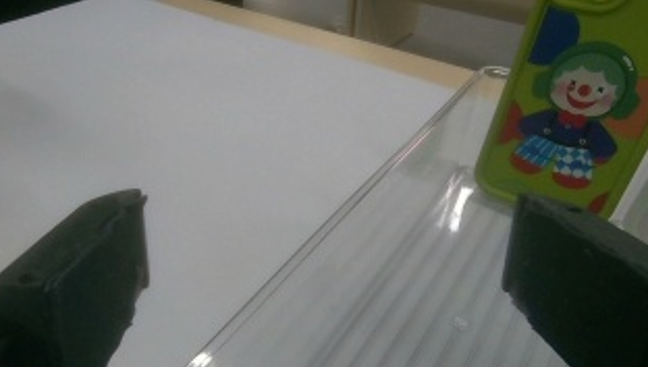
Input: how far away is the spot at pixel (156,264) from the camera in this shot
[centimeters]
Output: 24.1 cm
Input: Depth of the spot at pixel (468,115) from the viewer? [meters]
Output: 0.284 m
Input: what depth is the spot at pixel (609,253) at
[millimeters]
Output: 75 mm
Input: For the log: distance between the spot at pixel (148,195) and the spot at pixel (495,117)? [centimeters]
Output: 22.0 cm
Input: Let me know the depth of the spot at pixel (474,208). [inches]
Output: 11.4 in
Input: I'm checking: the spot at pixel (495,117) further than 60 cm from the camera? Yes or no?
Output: no
